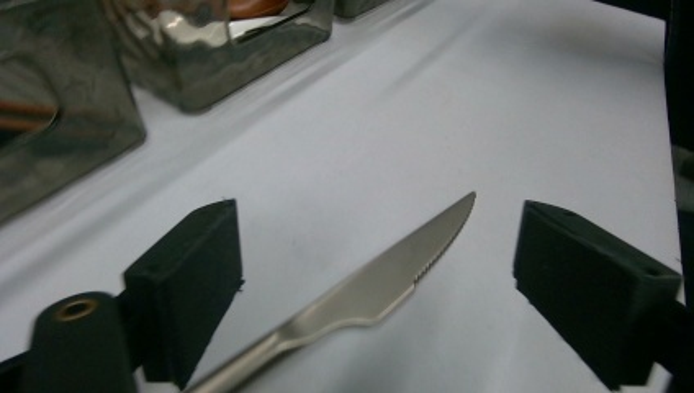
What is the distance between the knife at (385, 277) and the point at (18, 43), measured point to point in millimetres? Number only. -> 160
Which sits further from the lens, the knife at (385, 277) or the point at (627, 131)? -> point at (627, 131)
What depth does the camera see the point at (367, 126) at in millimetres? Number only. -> 222
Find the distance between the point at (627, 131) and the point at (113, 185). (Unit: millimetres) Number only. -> 327
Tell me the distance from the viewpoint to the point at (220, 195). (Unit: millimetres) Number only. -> 172
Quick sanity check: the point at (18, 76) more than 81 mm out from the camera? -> Yes
